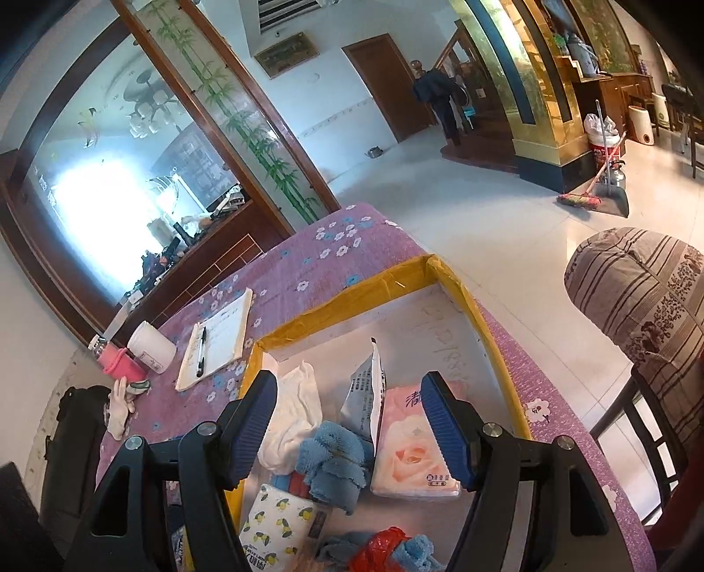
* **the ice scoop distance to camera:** Not in this picture
* **depth at the white cloth:** 20 centimetres
* **pink container pixel:** (121,363)
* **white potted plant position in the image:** Not in this picture
* **farther from camera (the point at (508,325) vs the yellow-rimmed tray at (343,304)):** The point at (508,325)
* **distance camera to the point at (530,174):** 146 centimetres
